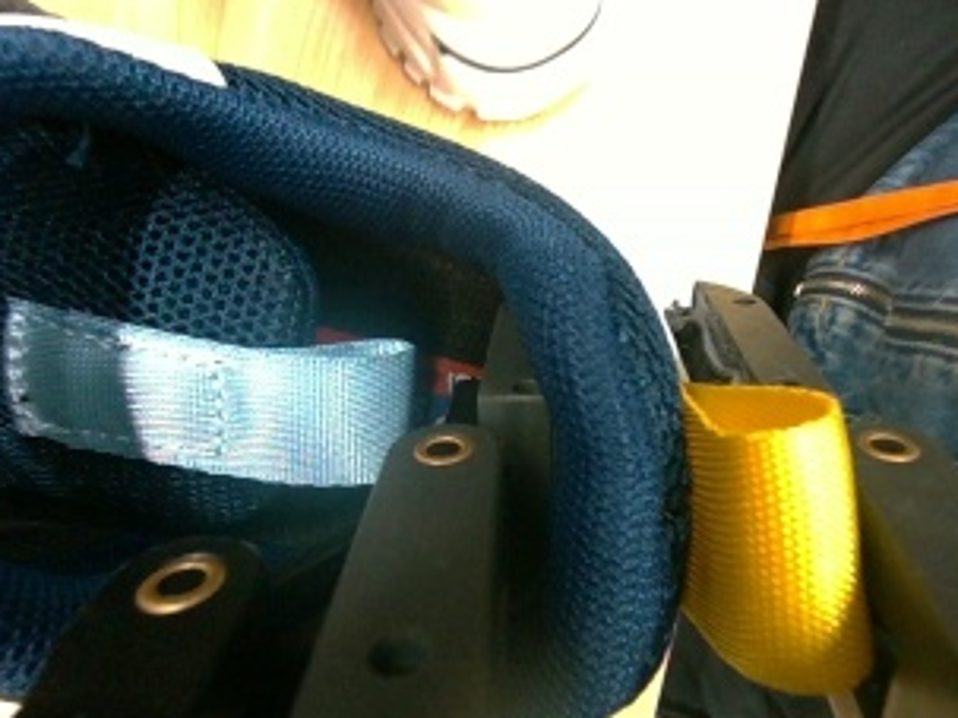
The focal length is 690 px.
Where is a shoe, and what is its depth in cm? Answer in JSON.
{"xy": [491, 39], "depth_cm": 22.6}
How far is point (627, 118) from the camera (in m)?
0.274
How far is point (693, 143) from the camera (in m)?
0.277
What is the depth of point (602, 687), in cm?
7.3
